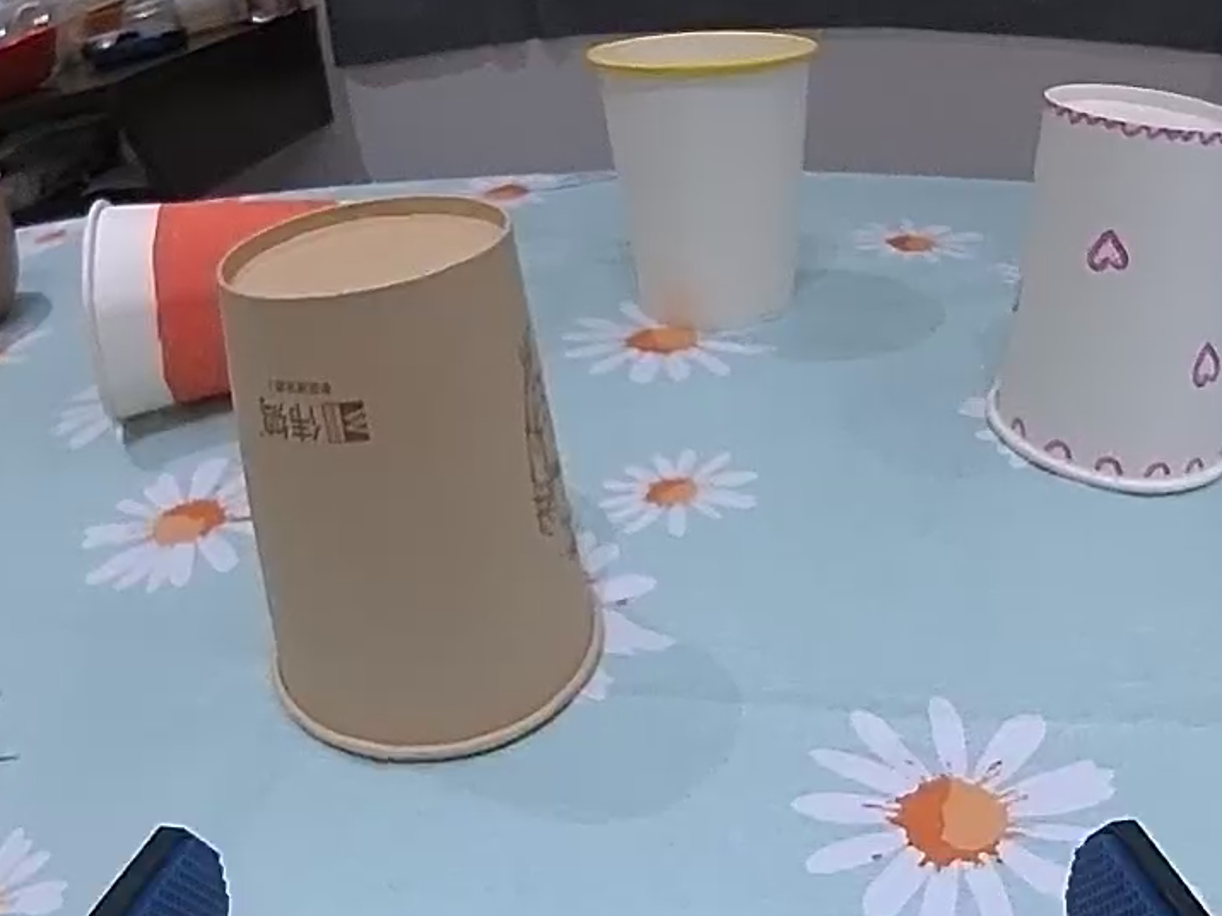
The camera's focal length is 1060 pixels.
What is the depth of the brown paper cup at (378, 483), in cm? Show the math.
Actual span ≈ 5.5 cm
Opposite edges: (250, 505), (558, 454)
Apparent span = √((558 - 250)² + (505 - 454)²) = 312 px
Depth = focal length × actual span / apparent span = 1060 × 5.5 / 312 = 18.7 cm
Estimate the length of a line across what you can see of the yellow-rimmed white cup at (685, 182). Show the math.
Actual span ≈ 5.7 cm
Opposite edges: (621, 191), (802, 167)
Apparent span = √((802 - 621)² + (191 - 167)²) = 183 px
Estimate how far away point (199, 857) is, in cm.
10.5
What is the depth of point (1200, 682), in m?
0.188
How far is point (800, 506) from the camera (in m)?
0.249
